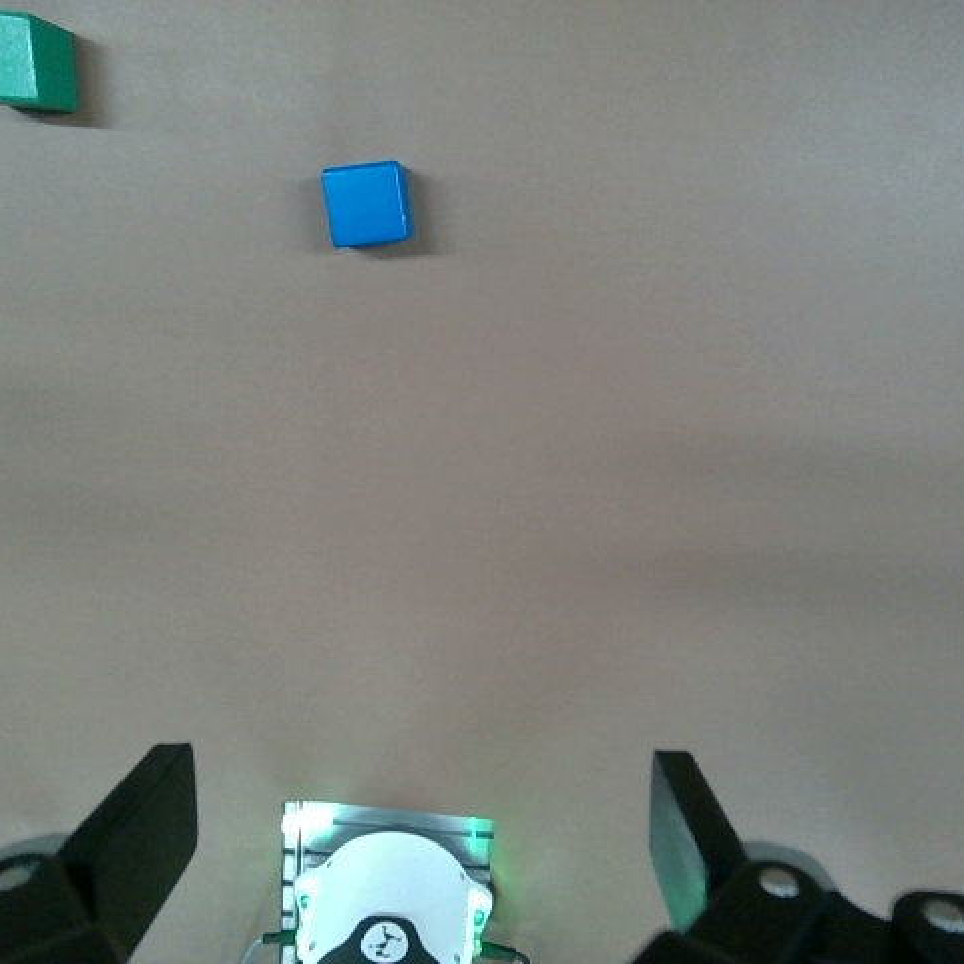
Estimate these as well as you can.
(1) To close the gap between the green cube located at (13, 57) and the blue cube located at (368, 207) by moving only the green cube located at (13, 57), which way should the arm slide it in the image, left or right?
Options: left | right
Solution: right
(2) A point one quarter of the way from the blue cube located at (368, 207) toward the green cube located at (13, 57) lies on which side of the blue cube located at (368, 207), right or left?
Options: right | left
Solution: left
